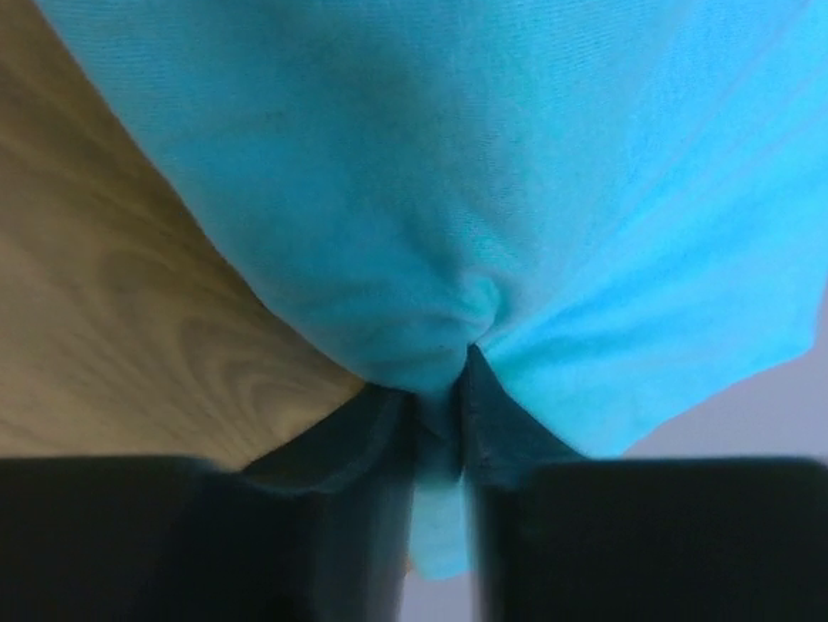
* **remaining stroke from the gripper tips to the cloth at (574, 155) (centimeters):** 1.1
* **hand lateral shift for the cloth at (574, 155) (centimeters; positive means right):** 2.9
